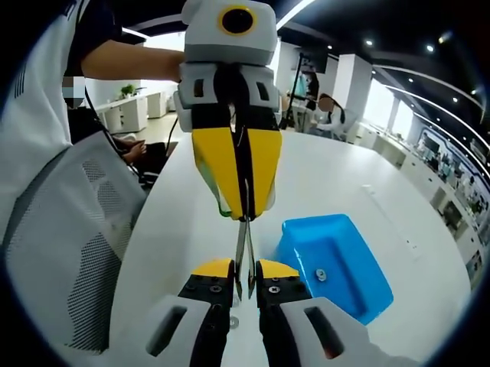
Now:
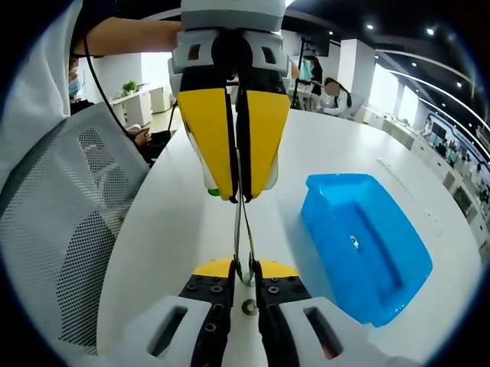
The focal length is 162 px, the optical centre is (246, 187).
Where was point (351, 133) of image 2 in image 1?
[340, 157]
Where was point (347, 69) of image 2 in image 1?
[343, 84]
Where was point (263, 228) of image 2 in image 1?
[244, 261]
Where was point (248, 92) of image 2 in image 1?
moved
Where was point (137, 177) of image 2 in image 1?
[135, 203]
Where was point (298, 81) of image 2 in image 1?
[293, 96]
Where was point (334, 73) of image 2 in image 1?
[330, 89]
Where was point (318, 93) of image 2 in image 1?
[313, 108]
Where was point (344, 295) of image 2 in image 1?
hidden
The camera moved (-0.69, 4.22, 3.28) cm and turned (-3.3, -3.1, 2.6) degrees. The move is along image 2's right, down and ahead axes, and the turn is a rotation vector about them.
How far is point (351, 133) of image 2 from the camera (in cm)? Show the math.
Match in image 1: (340, 157)
Lens distortion: too large to triangulate
Depth by eye ≈ 51.9 cm
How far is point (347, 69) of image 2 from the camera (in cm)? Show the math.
Match in image 1: (343, 84)
Lens distortion: too large to triangulate
Depth by eye ≈ 254.3 cm
